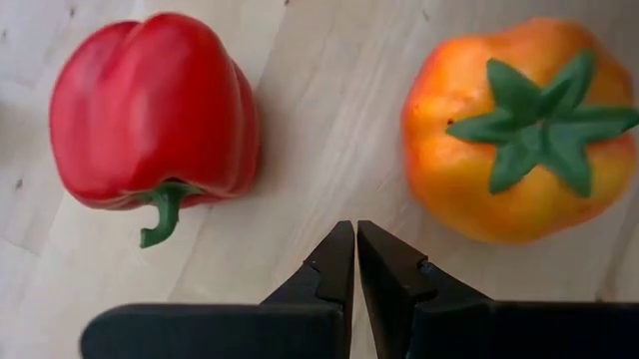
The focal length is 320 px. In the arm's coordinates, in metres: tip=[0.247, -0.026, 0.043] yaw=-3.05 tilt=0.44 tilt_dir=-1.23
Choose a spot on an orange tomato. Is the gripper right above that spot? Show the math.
Orange tomato: pixel (509, 130)
Going straight down, the gripper lands at: (355, 228)
Offset right in the picture ≈ 0.049 m
Offset up in the picture ≈ 0.035 m
Picture right, in the arm's axes = (cos(yaw), sin(yaw)) = (cos(-3.05), sin(-3.05)) = (-0.996, -0.091)
Picture up, in the arm's axes = (-sin(yaw), cos(yaw)) = (0.091, -0.996)
Move = offset right × picture right + offset up × picture up = 0.049 × (-0.996, -0.091) + 0.035 × (0.091, -0.996) = (-0.046, -0.039) m
Goal = tip + move = (0.247, -0.026) + (-0.046, -0.039) = (0.201, -0.065) m
Distance to move = √((-0.046)² + (-0.039)²) = 0.060 m
Lined up (within 0.02 m)? 0.060 ≥ 0.02, so no
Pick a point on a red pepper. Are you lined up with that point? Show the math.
Red pepper: pixel (155, 110)
Going straight down, the gripper lands at: (355, 228)
Offset right in the picture ≈ -0.066 m
Offset up in the picture ≈ 0.044 m
Picture right, in the arm's axes = (cos(yaw), sin(yaw)) = (cos(-3.05), sin(-3.05)) = (-0.996, -0.091)
Picture up, in the arm's axes = (-sin(yaw), cos(yaw)) = (0.091, -0.996)
Move = offset right × picture right + offset up × picture up = -0.066 × (-0.996, -0.091) + 0.044 × (0.091, -0.996) = (0.070, -0.038) m
Goal = tip + move = (0.247, -0.026) + (0.070, -0.038) = (0.317, -0.064) m
Distance to move = √(0.070² + (-0.038)²) = 0.080 m
Lined up (within 0.02 m)? 0.080 ≥ 0.02, so no
